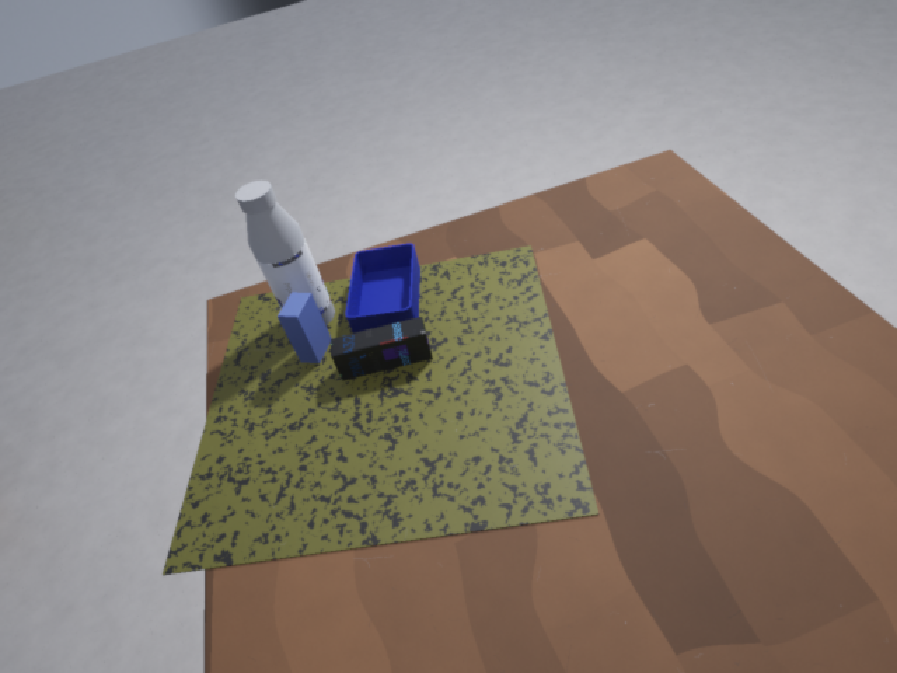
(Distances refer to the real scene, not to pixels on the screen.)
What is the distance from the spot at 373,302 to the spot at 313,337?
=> 8.2cm
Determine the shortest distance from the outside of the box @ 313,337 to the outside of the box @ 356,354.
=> 2.1cm
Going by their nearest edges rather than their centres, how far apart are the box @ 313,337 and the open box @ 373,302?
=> 2.2cm
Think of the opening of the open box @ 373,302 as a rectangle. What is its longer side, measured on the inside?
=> 9.6cm
